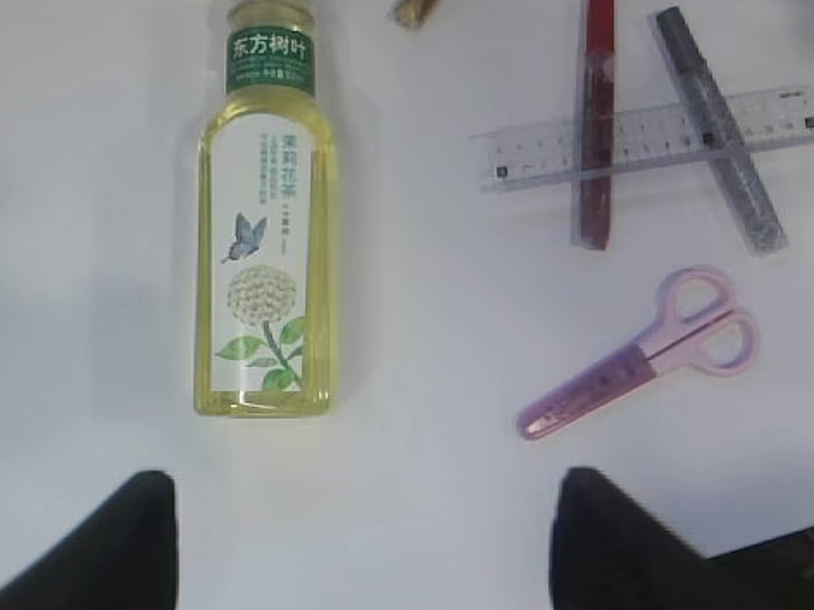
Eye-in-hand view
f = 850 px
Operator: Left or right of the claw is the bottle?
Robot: Left.
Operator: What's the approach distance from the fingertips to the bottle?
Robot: 24.4 cm.
